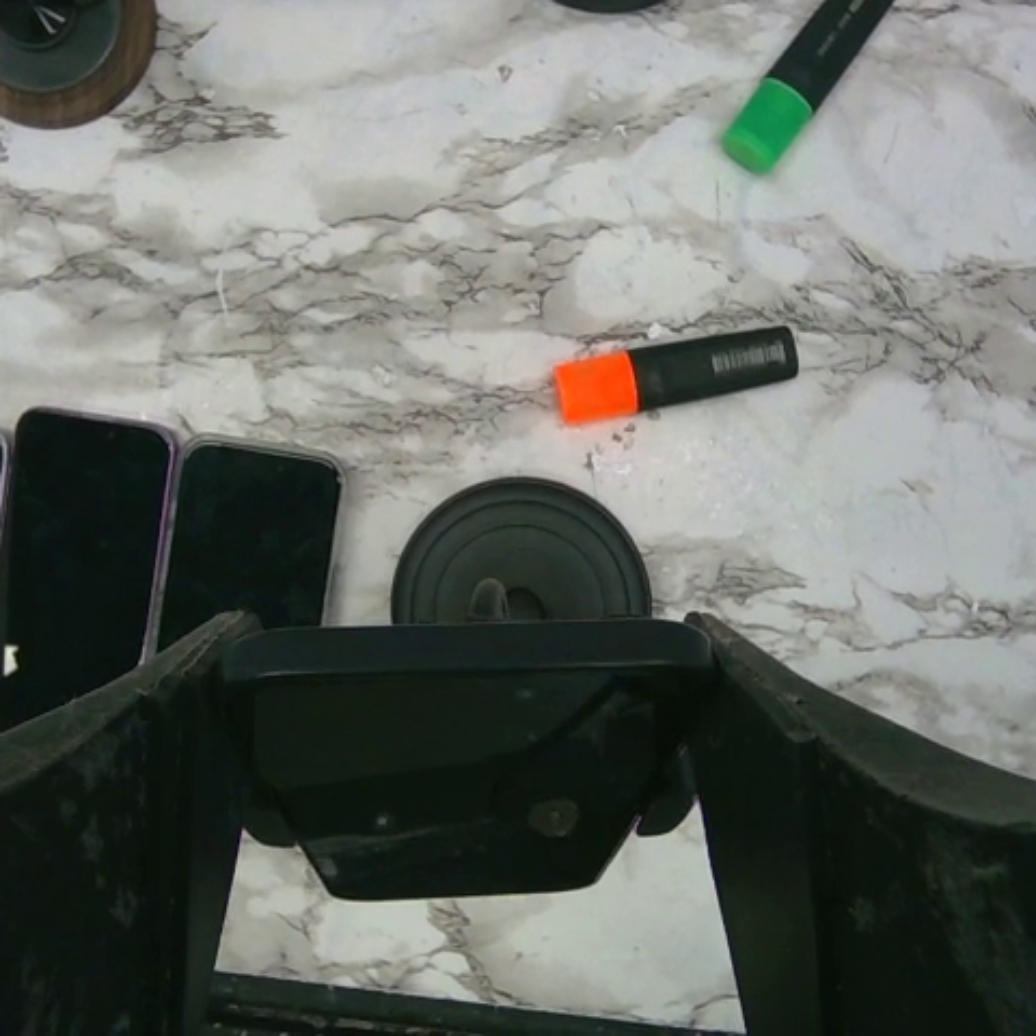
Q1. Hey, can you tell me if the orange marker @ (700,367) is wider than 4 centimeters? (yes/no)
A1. no

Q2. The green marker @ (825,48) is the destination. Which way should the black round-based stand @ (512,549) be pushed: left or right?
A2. right

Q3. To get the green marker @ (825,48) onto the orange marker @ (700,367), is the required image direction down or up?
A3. down

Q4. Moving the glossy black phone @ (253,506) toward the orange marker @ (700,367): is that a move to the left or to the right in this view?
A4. right

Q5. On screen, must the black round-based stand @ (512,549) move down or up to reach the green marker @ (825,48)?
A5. up

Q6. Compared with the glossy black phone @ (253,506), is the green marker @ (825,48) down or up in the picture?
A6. up

